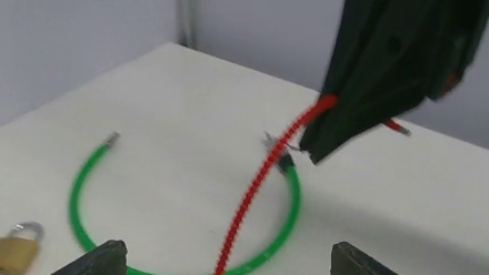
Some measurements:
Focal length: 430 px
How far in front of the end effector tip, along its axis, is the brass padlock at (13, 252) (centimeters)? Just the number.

17.0

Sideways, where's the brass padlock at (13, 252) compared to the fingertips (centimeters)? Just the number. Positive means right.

-23.7

